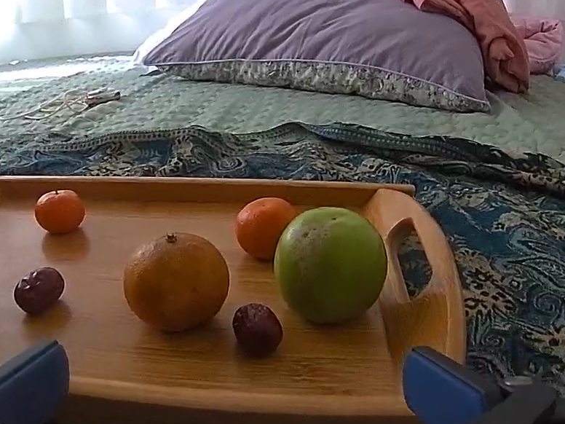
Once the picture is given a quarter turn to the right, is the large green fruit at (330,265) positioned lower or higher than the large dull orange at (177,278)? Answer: lower
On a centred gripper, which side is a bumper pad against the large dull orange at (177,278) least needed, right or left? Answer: right
